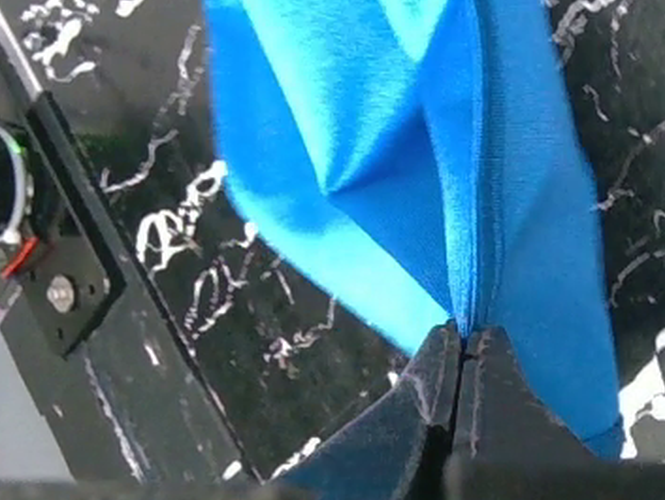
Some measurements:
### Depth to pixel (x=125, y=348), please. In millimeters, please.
Estimated at 456 millimeters.

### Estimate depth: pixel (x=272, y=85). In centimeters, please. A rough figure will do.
Maybe 35 centimeters.

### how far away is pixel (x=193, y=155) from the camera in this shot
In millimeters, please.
Approximately 407 millimeters.

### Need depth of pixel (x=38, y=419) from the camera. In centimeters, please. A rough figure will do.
Approximately 51 centimeters.

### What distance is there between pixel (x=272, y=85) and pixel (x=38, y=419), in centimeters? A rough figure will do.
Looks like 27 centimeters.

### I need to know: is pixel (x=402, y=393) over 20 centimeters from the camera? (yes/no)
No

